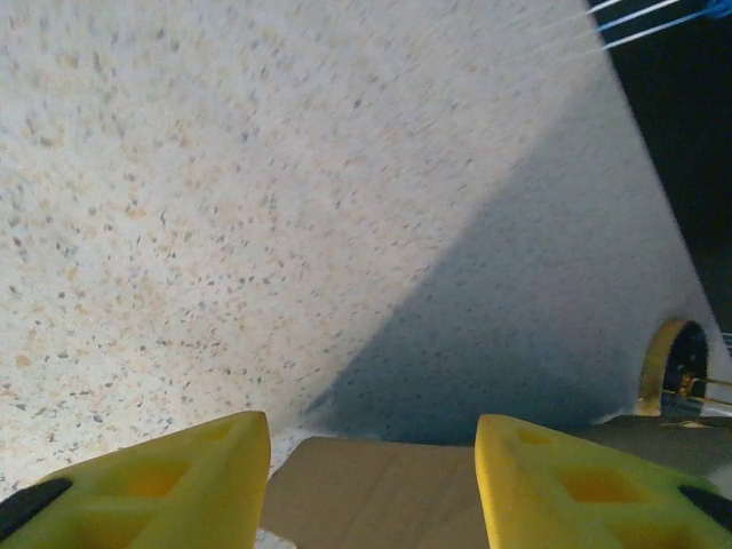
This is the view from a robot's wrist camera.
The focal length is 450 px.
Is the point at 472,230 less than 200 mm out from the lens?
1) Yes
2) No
2

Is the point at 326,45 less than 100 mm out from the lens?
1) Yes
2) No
2

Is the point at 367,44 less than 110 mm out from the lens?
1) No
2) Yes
1

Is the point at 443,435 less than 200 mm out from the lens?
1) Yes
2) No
2

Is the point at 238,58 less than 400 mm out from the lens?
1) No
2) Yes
2

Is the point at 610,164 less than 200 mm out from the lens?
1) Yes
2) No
2

